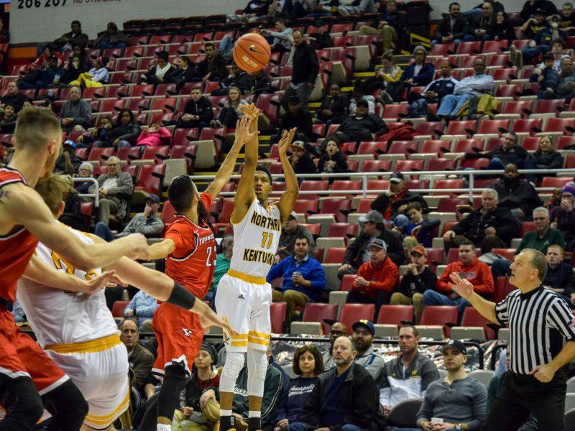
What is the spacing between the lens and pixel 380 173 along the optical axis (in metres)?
13.6

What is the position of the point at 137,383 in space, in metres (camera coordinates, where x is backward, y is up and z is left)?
(-9.62, -1.86, 1.66)

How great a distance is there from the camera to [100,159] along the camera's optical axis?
17.8m

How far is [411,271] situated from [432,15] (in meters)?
12.7

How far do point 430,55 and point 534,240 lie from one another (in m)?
8.85

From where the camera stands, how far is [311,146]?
15.6 m

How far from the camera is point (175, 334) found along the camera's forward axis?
6776 mm

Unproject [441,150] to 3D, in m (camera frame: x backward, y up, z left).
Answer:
(-15.67, 1.17, -2.77)

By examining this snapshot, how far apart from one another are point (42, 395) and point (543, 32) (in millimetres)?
16372

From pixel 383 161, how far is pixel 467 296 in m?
8.72

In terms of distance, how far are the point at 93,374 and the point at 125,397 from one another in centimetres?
35

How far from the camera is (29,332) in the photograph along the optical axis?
11067 mm

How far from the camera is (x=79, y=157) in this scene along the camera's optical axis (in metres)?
17.8

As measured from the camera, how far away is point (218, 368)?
378 inches

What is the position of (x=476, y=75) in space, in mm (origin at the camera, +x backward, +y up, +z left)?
(-17025, 2730, -3684)

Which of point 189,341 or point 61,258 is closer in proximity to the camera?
point 61,258

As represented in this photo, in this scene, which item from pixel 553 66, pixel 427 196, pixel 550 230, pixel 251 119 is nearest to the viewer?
pixel 251 119

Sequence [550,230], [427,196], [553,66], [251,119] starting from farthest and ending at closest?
1. [553,66]
2. [427,196]
3. [550,230]
4. [251,119]

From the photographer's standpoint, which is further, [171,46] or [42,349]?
[171,46]

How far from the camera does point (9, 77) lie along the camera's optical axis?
79.6 ft

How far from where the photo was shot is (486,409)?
798 centimetres

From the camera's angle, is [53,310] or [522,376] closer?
[53,310]

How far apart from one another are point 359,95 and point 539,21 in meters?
4.86
